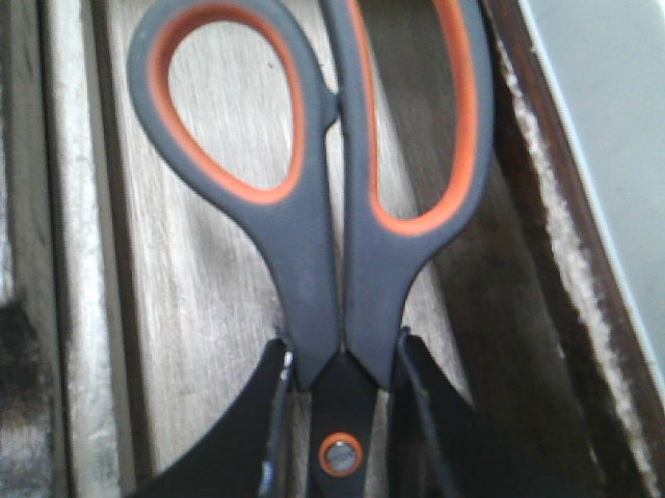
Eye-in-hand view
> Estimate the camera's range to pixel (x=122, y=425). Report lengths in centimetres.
From the lens, pixel (x=122, y=425) is about 11.7 cm away.
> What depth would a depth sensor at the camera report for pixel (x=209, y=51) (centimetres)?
Pixel (x=209, y=51) appears at a camera distance of 18.6 cm.
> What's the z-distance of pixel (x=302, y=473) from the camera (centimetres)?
The z-distance from the camera to pixel (x=302, y=473) is 13.9 cm.
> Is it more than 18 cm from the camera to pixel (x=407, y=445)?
no
